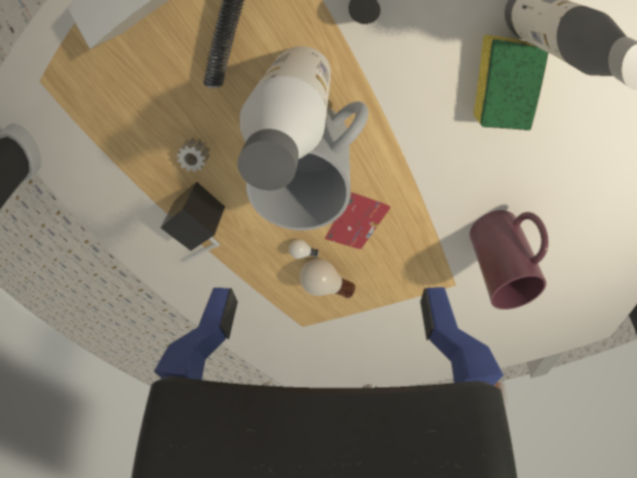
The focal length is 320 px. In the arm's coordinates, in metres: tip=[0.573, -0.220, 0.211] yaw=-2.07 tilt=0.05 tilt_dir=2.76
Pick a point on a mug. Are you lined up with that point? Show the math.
Mug: at (316, 178)
Going straight down, the gripper lands at: (333, 150)
Offset right in the image ~ -0.022 m
Offset up in the image ~ -0.071 m
Image right, in the arm's axes = (cos(yaw), sin(yaw)) = (cos(-2.07), sin(-2.07)) = (-0.479, -0.878)
Image up, in the arm's axes = (-sin(yaw), cos(yaw)) = (0.878, -0.479)
Move = offset right * image right + offset up * image up = -0.022 * (-0.479, -0.878) + (-0.071) * (0.878, -0.479) = (-0.052, 0.053) m
Target = tip + move = (0.573, -0.220) + (-0.052, 0.053) = (0.521, -0.167) m
Length of the move = sqrt((-0.052)**2 + 0.053**2) = 0.074 m
Lined up (within 0.02 m)? 0.074 >= 0.02, so no
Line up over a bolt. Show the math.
Bolt: at (222, 43)
Going straight down, the gripper lands at: (333, 150)
Offset right in the image ~ -0.091 m
Offset up in the image ~ 0.083 m
Image right, in the arm's axes = (cos(yaw), sin(yaw)) = (cos(-2.07), sin(-2.07)) = (-0.479, -0.878)
Image up, in the arm's axes = (-sin(yaw), cos(yaw)) = (0.878, -0.479)
Move = offset right * image right + offset up * image up = -0.091 * (-0.479, -0.878) + 0.083 * (0.878, -0.479) = (0.116, 0.040) m
Target = tip + move = (0.573, -0.220) + (0.116, 0.040) = (0.689, -0.180) m
Length of the move = sqrt(0.116**2 + 0.040**2) = 0.123 m
Lined up to begin with (within 0.02 m)? 0.123 >= 0.02, so no
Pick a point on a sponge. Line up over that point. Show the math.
Sponge: at (508, 83)
Going straight down, the gripper lands at: (333, 150)
Offset right in the image ~ 0.155 m
Offset up in the image ~ 0.050 m
Image right, in the arm's axes = (cos(yaw), sin(yaw)) = (cos(-2.07), sin(-2.07)) = (-0.479, -0.878)
Image up, in the arm's axes = (-sin(yaw), cos(yaw)) = (0.878, -0.479)
Move = offset right * image right + offset up * image up = 0.155 * (-0.479, -0.878) + 0.050 * (0.878, -0.479) = (-0.030, -0.160) m
Target = tip + move = (0.573, -0.220) + (-0.030, -0.160) = (0.543, -0.380) m
Length of the move = sqrt((-0.030)**2 + (-0.160)**2) = 0.163 m
Lined up to begin with (within 0.02 m)? 0.163 >= 0.02, so no
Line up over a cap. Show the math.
Cap: at (364, 11)
Going straight down, the gripper lands at: (333, 150)
Offset right in the image ~ 0.025 m
Offset up in the image ~ 0.100 m
Image right, in the arm's axes = (cos(yaw), sin(yaw)) = (cos(-2.07), sin(-2.07)) = (-0.479, -0.878)
Image up, in the arm's axes = (-sin(yaw), cos(yaw)) = (0.878, -0.479)
Move = offset right * image right + offset up * image up = 0.025 * (-0.479, -0.878) + 0.100 * (0.878, -0.479) = (0.076, -0.070) m
Target = tip + move = (0.573, -0.220) + (0.076, -0.070) = (0.649, -0.290) m
Length of the move = sqrt(0.076**2 + (-0.070)**2) = 0.103 m
Lined up to begin with (within 0.02 m)? 0.103 >= 0.02, so no
